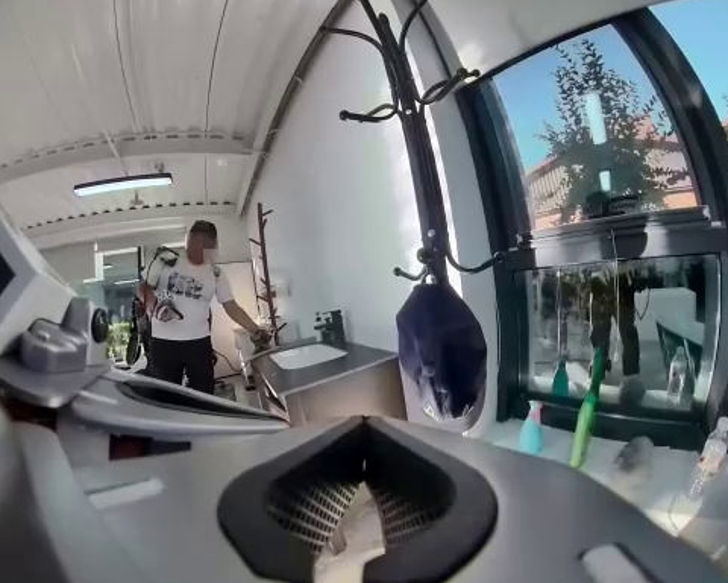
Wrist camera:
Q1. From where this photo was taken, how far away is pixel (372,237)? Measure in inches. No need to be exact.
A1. Its depth is about 36 in.

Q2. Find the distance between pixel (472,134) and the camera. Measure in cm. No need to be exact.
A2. I'd estimate 74 cm.

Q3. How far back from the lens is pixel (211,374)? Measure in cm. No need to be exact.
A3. It's about 129 cm away.

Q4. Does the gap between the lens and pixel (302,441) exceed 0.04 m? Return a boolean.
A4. true

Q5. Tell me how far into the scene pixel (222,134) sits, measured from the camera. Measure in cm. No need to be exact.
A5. Looks like 204 cm.

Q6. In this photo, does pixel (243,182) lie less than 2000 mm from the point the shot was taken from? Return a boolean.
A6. false

